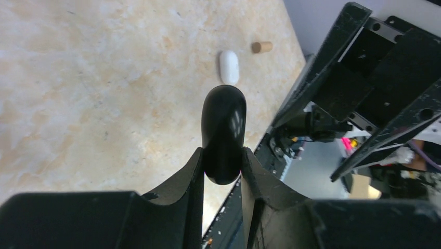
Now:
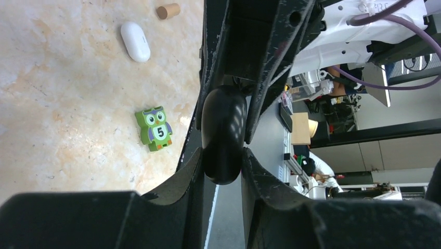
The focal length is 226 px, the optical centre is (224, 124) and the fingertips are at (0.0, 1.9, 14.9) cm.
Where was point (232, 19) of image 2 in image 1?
[335, 65]
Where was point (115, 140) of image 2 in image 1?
[189, 147]
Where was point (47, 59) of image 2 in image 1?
[162, 67]
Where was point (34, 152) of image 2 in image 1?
[131, 137]
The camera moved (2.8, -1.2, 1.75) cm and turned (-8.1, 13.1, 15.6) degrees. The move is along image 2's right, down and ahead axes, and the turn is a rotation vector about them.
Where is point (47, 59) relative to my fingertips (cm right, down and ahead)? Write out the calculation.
Match in image 1: (162, 67)
Lens distortion: small, but the shift is too small to rely on once the turn is undone
Estimated depth ≈ 27.3 cm
Right of the camera ≈ -21.7 cm
Down from the camera ≈ -8.0 cm
Offset = (right, down, depth) − fingertips = (-21.7, -8.0, 27.3) − (0.0, 1.9, 14.9) = (-21.7, -9.9, 12.4) cm
Would the fingertips close on that exact spot? no
